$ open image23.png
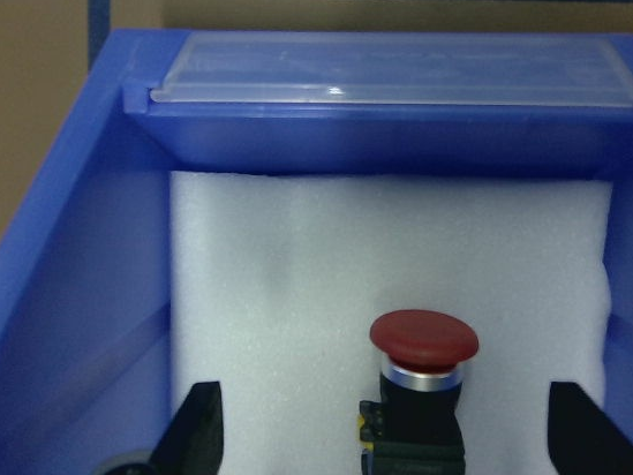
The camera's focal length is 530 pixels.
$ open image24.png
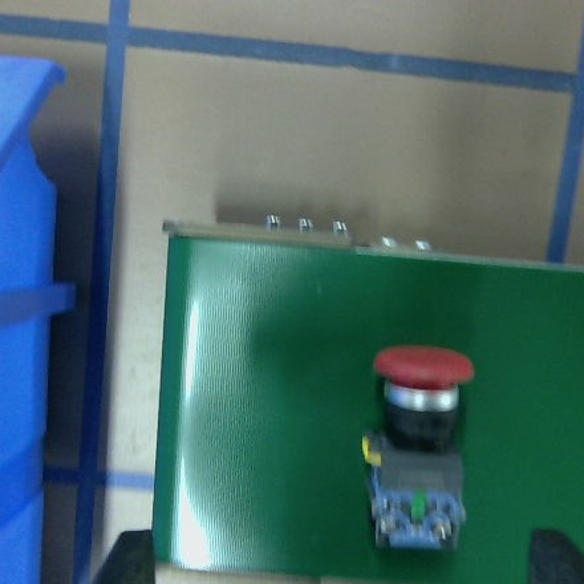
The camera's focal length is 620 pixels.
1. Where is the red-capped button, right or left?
Right.
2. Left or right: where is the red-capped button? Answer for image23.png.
Right.
